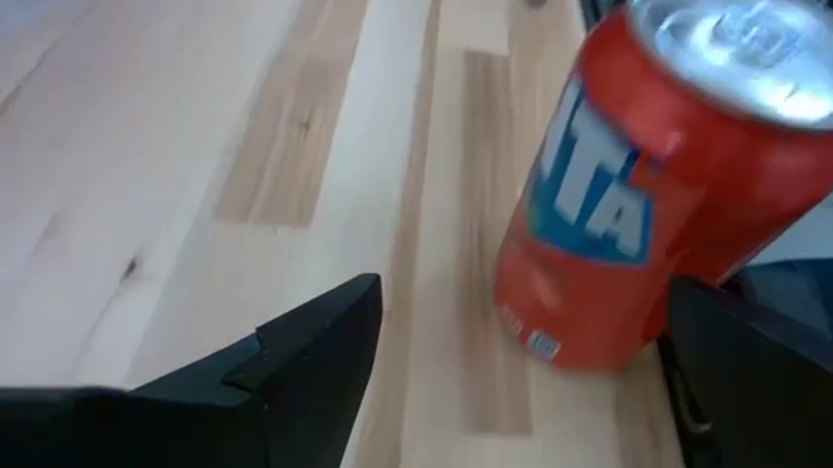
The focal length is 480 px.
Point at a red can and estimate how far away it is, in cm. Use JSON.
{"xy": [728, 82], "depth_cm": 9.5}
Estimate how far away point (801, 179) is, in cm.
9.7
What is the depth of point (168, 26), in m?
0.248
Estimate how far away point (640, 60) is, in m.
0.100
